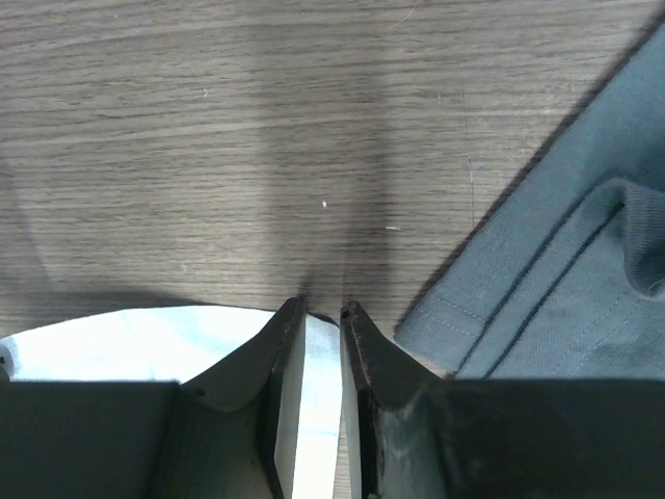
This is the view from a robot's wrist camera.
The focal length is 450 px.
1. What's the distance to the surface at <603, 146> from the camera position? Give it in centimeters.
11.5 cm
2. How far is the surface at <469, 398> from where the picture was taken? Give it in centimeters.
3.3 cm
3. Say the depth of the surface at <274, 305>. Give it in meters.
0.153 m
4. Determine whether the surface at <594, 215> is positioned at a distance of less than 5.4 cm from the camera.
nope
